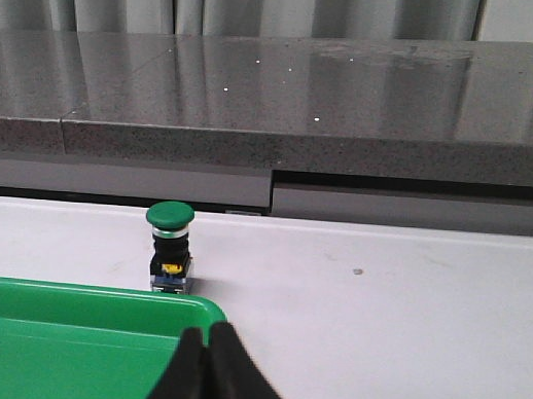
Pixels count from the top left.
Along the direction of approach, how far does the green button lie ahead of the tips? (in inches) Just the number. 10.7
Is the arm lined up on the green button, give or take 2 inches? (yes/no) no
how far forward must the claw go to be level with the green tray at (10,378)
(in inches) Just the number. 7.4
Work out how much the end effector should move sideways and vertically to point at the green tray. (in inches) 5.3 left, 5.8 down
